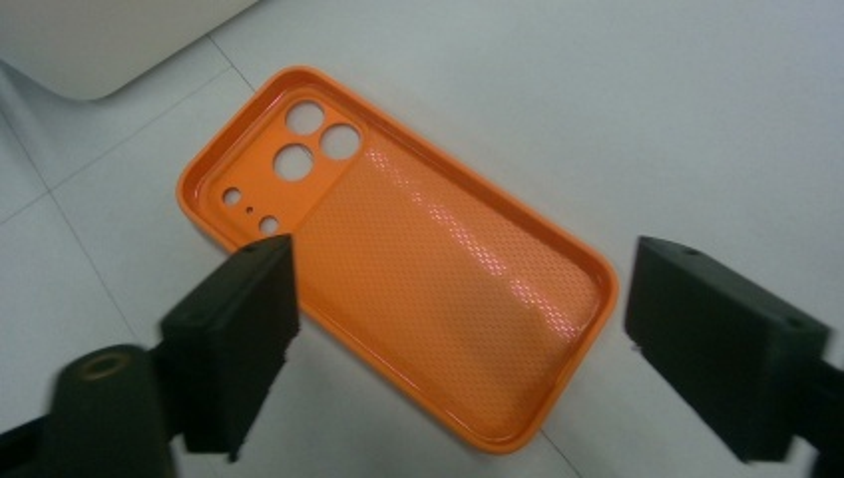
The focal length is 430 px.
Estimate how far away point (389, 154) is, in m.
0.171
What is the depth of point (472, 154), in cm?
17.1
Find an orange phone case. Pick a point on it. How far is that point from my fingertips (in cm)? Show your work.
Where the fingertips would meet: pixel (455, 263), depth ≈ 11.2 cm
Orange phone case: pixel (464, 293), depth ≈ 15.4 cm
Forward = object depth − fingertip depth = 15.4 − 11.2 = 4.2 cm
Right of the fingertips ≈ 0.7 cm
Down from the fingertips ≈ 1.3 cm
Straight-line distance = √(forward² + right² + down²) = √(4.2² + 0.7² + 1.3²) = 4.5 cm
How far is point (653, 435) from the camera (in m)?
0.139
